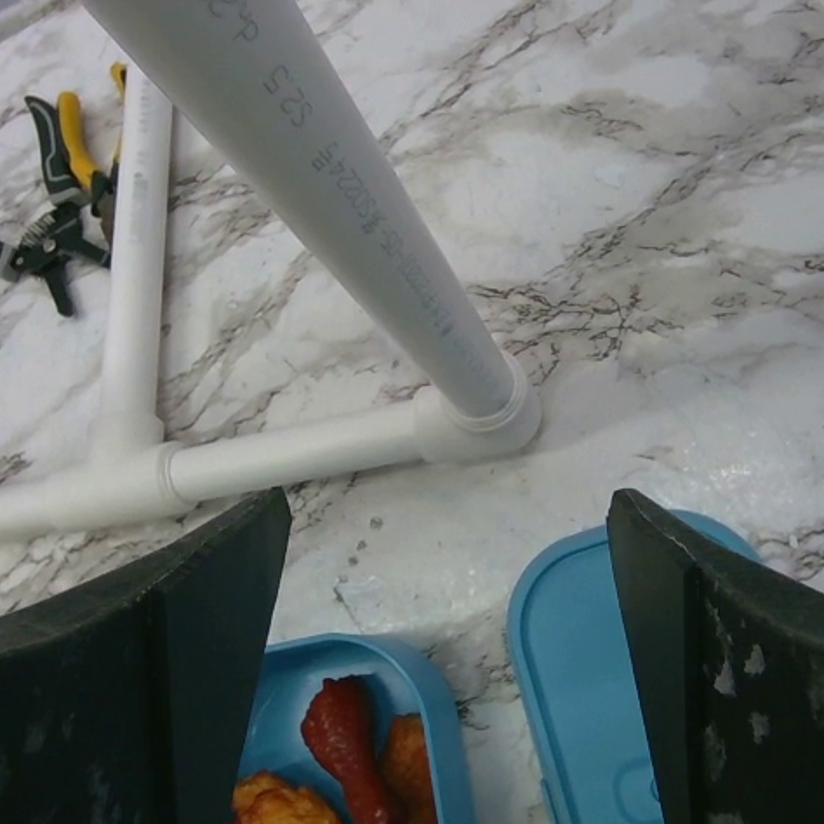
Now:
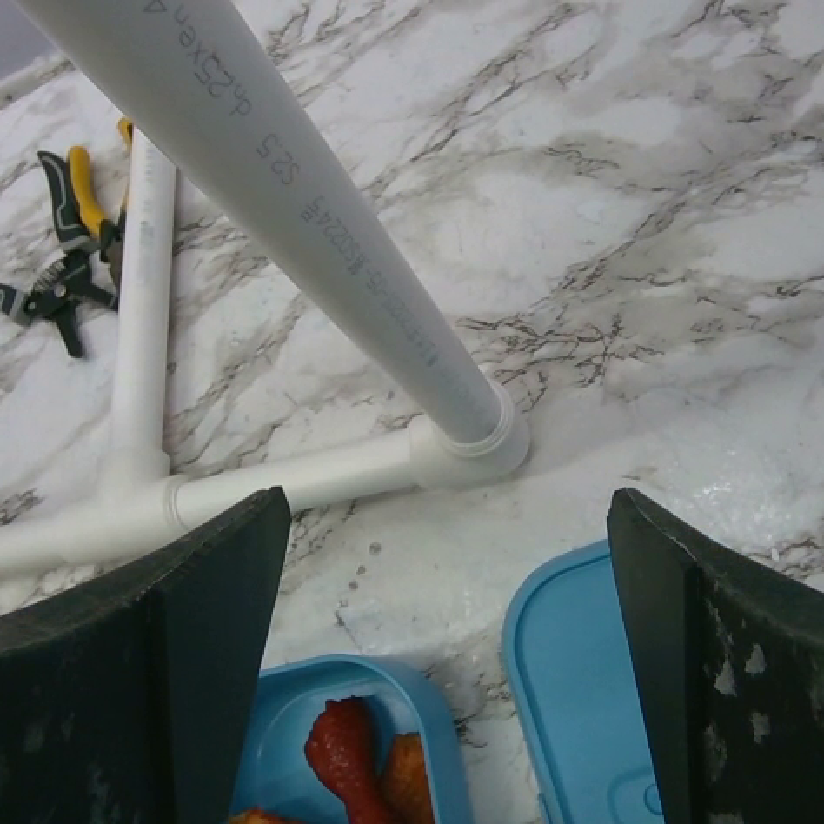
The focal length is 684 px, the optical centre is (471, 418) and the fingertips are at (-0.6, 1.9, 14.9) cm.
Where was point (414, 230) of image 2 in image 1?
[423, 190]
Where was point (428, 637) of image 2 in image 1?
[430, 616]
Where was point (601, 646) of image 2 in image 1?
[608, 631]
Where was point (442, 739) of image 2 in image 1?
[443, 721]
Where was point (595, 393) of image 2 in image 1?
[610, 368]
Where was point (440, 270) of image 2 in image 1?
[449, 233]
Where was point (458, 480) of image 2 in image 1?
[465, 455]
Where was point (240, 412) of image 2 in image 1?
[237, 378]
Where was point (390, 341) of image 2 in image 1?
[403, 308]
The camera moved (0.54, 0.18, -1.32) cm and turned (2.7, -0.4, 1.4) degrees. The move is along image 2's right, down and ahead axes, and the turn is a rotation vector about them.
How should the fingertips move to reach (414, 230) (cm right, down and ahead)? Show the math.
In image 1: (423, 190)
Lens distortion: small
Corrected for the turn = (423, 190) rotated by (-2.7, 0.4, -1.4) degrees = (423, 227)
Parallax in x = 423 - 414 = 9 px, too small to triangulate
Depth by eye: about 36.3 cm
Right of the camera = (x - centre x) * depth / focal length = (414 - 471) * 36.3 / 684 = -3.0 cm
Down from the camera = (y - centre y) * depth / focal length = (230 - 418) * 36.3 / 684 = -10.0 cm
From the fingertips = (right, down, depth) - fingertips = (-3.0, -10.0, 36.3) - (-0.6, 1.9, 14.9) = (-2.4, -11.9, 21.4) cm
If I closed now, would that point be between the fingertips? no
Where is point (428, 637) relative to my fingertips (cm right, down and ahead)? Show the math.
In image 1: (430, 616)
Lens distortion: small
Corrected for the turn = (430, 616) rotated by (-2.7, 0.4, -1.4) degrees = (440, 652)
Parallax in y = 652 - 637 = 15 px
Pixels from centre = 652 - 418 = 234 px
Depth = (focal length * move down - pixels from centre * move ahead) / parallax = (684 * 0.18 - 234 * (-1.32)) / 15 = (123.12 - (-308.88)) / 15 = 432 / 15 = 28.8 cm
Right of the camera = (x - centre x) * depth / focal length = (428 - 471) * 28.8 / 684 = -1.8 cm
Down from the camera = (y - centre y) * depth / focal length = (637 - 418) * 28.8 / 684 = 9.2 cm
From the fingertips = (right, down, depth) - fingertips = (-1.8, 9.2, 28.8) - (-0.6, 1.9, 14.9) = (-1.2, 7.3, 13.9) cm
If I closed now, would that point be between the fingertips? no
